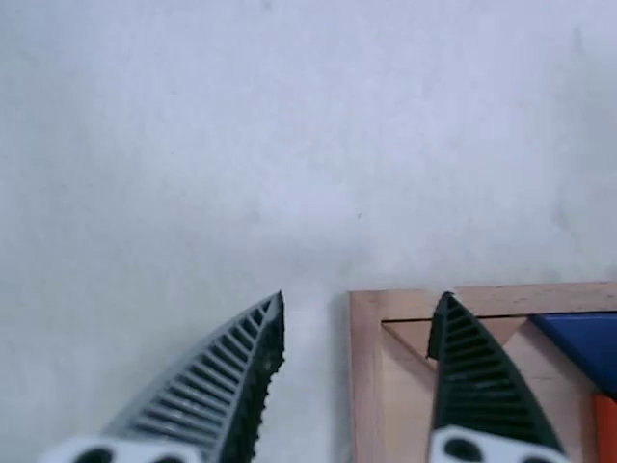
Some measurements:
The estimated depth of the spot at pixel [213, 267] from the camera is 15.1 cm.
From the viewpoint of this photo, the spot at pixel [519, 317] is 15.1 cm away.
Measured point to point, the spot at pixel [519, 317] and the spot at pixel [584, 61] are 10.3 cm apart.
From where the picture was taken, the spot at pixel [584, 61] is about 16.8 cm away.
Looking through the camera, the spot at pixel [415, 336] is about 14.7 cm away.
